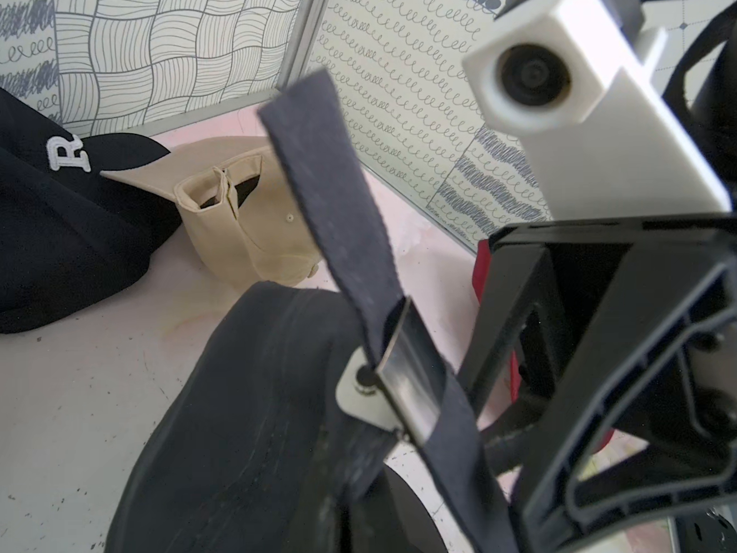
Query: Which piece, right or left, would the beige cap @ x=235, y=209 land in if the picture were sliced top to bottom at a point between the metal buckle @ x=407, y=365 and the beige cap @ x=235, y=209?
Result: left
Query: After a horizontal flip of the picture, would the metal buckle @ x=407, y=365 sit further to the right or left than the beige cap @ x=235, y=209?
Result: left
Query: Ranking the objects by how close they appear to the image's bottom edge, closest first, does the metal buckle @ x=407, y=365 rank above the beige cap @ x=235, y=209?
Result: yes
